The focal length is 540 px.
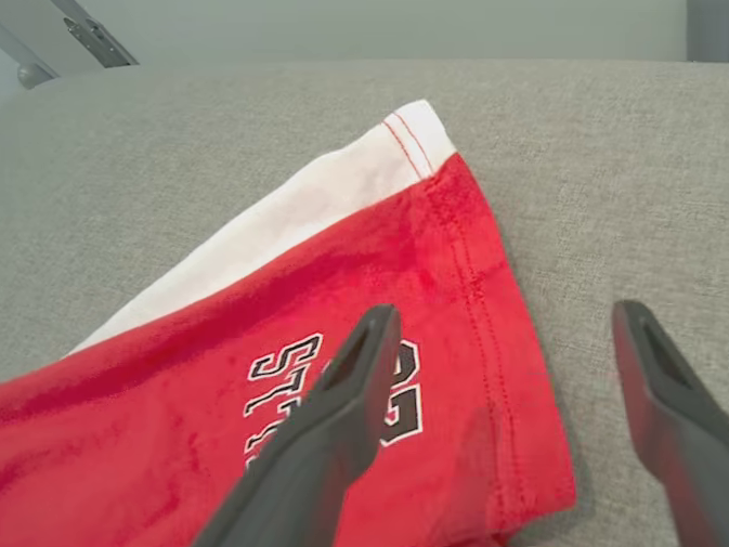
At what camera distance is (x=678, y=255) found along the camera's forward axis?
0.152 metres

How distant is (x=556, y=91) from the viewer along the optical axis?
22.3 cm

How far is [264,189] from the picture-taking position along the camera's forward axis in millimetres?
267

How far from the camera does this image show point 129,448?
0.639ft

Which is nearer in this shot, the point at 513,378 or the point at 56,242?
the point at 513,378

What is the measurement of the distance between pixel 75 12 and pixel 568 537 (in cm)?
108.4

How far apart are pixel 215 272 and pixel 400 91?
0.439 feet

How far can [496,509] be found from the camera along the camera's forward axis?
0.121 meters

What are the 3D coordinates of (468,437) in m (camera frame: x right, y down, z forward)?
(0.027, 0.043, 0.138)

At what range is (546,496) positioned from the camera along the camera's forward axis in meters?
0.119

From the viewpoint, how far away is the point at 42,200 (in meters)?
0.366

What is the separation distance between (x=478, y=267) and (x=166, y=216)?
0.602ft

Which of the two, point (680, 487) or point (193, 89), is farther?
point (193, 89)

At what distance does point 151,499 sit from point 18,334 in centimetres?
15.6

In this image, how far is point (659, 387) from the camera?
0.075m

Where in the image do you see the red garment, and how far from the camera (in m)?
[118,452], 0.196 m

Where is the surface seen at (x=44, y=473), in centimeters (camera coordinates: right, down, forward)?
(-10.7, 6.8, 20.5)

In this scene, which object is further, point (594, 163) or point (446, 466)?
point (594, 163)
